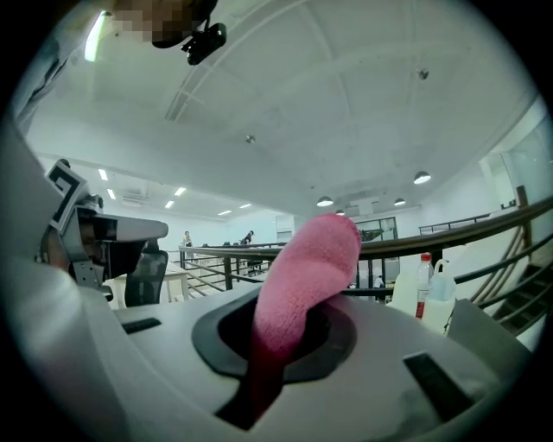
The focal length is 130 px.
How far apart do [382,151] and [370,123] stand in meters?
1.319

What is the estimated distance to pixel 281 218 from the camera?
6.926 meters

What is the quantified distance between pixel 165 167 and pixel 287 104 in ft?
8.807

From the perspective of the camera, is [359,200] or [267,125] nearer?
[267,125]

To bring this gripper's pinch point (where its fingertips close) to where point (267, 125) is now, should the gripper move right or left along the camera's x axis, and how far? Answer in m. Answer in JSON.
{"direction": "left", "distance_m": 0.221}

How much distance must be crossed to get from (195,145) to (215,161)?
562 mm

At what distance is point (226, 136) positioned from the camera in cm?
277.8

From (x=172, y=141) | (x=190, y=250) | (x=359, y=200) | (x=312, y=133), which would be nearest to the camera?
(x=190, y=250)

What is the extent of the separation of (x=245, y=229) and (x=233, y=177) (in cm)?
464.7

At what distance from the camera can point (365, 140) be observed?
286.4cm

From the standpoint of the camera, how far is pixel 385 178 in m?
4.473

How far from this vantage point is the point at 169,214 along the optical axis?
601.4cm

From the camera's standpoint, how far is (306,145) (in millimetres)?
3281

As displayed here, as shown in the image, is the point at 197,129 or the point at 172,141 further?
the point at 197,129

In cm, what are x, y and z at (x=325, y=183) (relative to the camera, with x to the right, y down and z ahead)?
(203.4, -151.0, 524.7)

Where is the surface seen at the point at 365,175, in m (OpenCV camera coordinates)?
(3.487, -1.725, 4.482)

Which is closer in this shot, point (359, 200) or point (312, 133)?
point (312, 133)

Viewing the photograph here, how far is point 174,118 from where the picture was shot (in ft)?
5.819

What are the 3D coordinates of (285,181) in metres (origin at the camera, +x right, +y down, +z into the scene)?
(0.306, -1.396, 4.764)

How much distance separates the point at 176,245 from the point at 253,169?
6198 mm

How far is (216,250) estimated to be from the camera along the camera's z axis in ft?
3.968

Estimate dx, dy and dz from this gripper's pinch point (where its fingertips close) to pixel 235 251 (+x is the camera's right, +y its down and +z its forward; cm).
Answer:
(-34.0, 21.8, 92.8)

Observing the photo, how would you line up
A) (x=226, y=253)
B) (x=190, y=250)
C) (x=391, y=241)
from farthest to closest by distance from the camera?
(x=190, y=250) > (x=226, y=253) > (x=391, y=241)

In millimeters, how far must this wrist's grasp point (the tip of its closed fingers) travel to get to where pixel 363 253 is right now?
583

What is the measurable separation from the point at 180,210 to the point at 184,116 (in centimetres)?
594.4

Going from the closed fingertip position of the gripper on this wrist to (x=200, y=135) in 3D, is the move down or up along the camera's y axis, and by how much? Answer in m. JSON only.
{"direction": "up", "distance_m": 1.891}

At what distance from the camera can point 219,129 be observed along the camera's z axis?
8.231 ft
